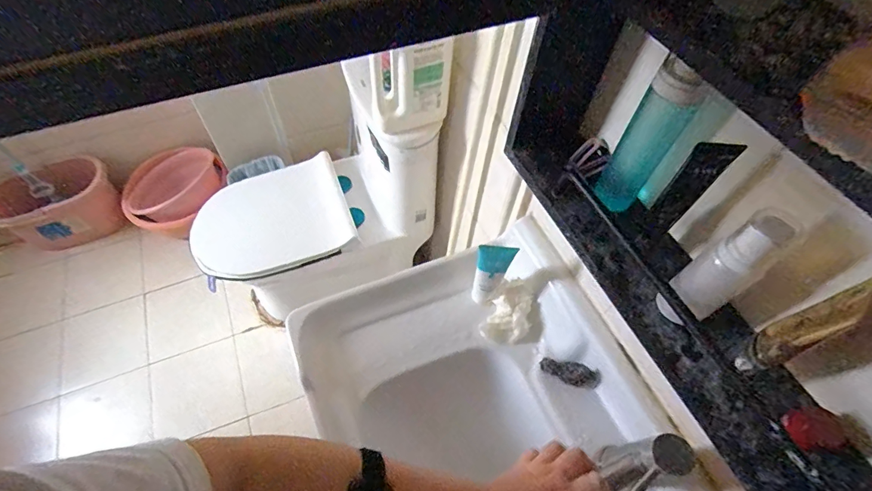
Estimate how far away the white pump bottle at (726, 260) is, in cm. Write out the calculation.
Endpoints: (661, 314), (791, 219)
Physical size: about 13.9 cm
Size in the image = sqrt((791 - 661)^2 + (314 - 219)^2) = 161 px
Focal length: about 430 px
Distance = focal length * physical size / size in the image = 430 * 13.9 / 161 = 37.1 cm
